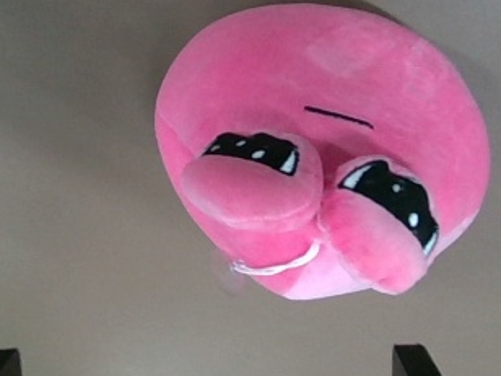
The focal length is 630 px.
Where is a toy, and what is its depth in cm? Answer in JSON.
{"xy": [324, 152], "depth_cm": 28.8}
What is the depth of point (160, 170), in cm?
46.6
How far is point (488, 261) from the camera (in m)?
0.443
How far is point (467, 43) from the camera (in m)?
0.392
